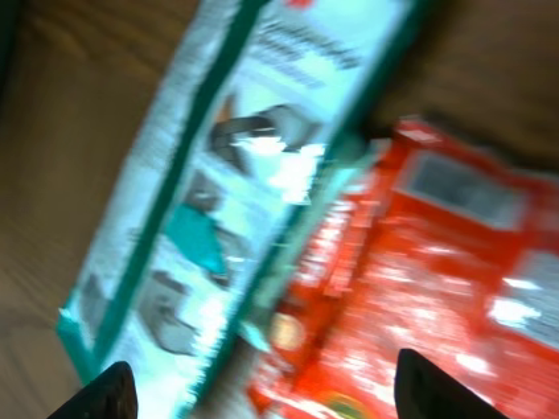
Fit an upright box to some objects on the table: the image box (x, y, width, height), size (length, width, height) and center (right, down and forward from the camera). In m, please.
1. red snack bag: [247, 165, 145, 250], [0.141, 0.025, 0.032], [0.016, 0.045, 0.207] m

